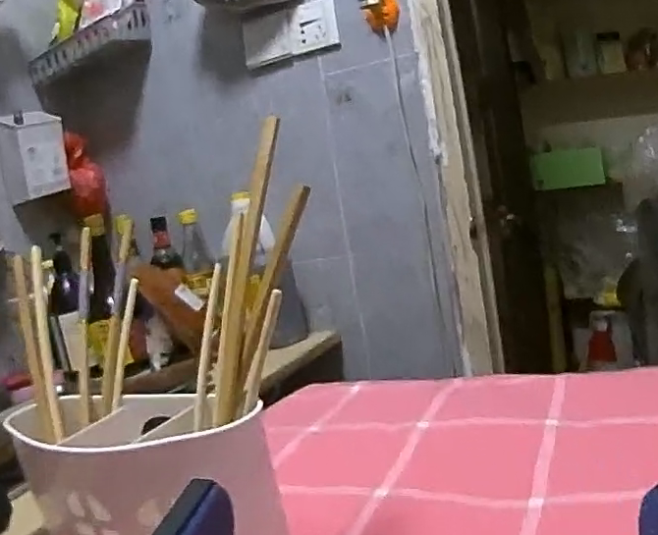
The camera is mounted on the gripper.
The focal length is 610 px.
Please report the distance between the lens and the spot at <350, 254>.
0.975 m.
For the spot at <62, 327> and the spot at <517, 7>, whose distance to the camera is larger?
The spot at <517, 7>.
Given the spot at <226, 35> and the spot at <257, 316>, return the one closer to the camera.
The spot at <257, 316>.
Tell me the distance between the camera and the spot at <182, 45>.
1.051 m.
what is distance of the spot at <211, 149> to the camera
1.054 m.
